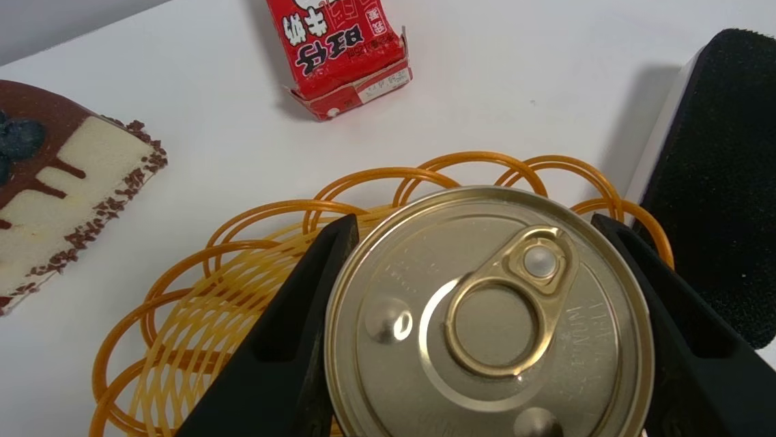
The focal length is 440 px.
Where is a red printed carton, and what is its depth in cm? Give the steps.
Location: (338, 50)
Edges: (286, 58), (392, 30)
Size in the image = sqrt((392 - 286)**2 + (58 - 30)**2) = 110 px
Real size ~ 4.9 cm
Depth = focal length * real size / size in the image = 440 * 4.9 / 110 = 19.6 cm
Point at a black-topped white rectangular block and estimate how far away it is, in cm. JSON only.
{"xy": [741, 177], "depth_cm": 16.8}
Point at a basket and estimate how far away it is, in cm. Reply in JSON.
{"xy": [205, 293], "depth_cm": 15.4}
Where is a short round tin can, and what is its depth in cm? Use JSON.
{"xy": [487, 327], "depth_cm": 8.5}
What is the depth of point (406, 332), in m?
0.085
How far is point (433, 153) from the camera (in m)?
0.211
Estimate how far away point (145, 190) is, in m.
0.211
